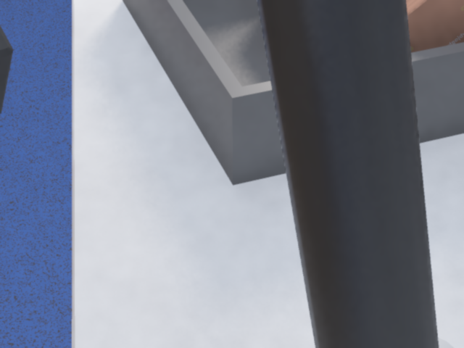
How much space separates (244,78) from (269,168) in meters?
0.132

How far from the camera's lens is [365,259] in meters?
0.400

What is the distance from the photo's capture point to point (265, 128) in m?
0.784

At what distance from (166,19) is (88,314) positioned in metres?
0.286

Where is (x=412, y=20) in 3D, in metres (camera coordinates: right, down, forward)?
(0.132, -0.113, 0.819)

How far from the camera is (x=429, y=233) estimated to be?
0.759 m

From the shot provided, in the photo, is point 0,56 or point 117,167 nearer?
point 0,56

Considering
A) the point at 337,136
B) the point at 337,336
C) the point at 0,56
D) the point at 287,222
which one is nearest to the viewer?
the point at 337,136

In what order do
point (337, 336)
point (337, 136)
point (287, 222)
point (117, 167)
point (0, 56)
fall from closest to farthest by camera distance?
point (337, 136) < point (337, 336) < point (0, 56) < point (287, 222) < point (117, 167)

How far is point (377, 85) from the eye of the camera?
14.44 inches

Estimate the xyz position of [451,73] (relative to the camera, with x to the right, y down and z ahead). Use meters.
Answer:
(0.160, -0.073, 0.815)

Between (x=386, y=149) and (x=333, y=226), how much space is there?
0.035 metres

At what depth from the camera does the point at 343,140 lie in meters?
0.375

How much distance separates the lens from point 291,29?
1.176 feet

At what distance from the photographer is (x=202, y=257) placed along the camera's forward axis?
74.1 centimetres

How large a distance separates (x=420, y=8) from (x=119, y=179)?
0.828ft

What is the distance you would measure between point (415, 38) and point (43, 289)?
4.537 feet

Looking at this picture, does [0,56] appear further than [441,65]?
No

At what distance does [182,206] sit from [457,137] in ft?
0.734

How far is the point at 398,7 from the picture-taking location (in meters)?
0.362

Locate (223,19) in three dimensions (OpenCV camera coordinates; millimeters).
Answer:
(-7, -138, 994)

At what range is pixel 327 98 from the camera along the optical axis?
36.7 cm
